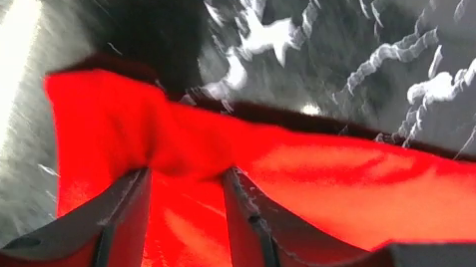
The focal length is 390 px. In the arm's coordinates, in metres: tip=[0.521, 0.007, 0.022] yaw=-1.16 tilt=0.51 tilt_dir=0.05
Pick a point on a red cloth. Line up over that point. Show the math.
Red cloth: pixel (371, 194)
Where the gripper would land: (184, 171)
Error right in the picture ≈ 0.087 m
Error up in the picture ≈ -0.021 m
Picture right, in the arm's axes = (cos(yaw), sin(yaw)) = (cos(-1.16), sin(-1.16)) = (0.399, -0.917)
Picture up, in the arm's axes = (-sin(yaw), cos(yaw)) = (0.917, 0.399)
Move = error right × picture right + error up × picture up = 0.087 × (0.399, -0.917) + (-0.021) × (0.917, 0.399) = (0.015, -0.088) m
Goal = tip + move = (0.521, 0.007) + (0.015, -0.088) = (0.536, -0.081) m
Length of the move = √(0.015² + (-0.088)²) = 0.089 m
Lined up before the move (within 0.02 m)? 0.089 ≥ 0.02, so no
